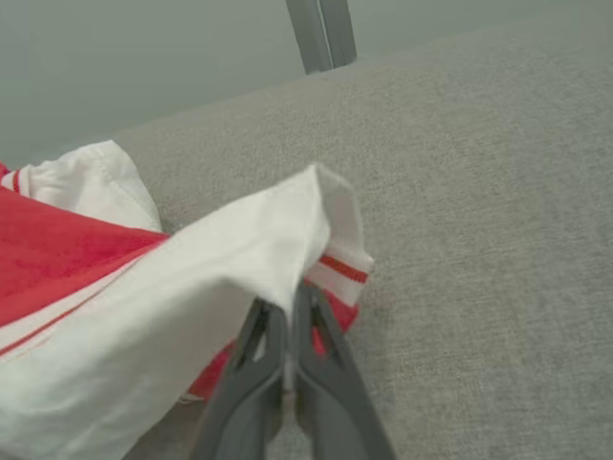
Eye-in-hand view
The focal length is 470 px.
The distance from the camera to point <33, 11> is 59.8 centimetres.
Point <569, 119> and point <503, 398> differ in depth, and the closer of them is point <503, 398>.
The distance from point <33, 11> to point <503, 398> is 70.1 centimetres.
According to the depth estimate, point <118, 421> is 13.3 centimetres from the camera.
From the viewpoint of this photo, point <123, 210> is 19.6 centimetres away.
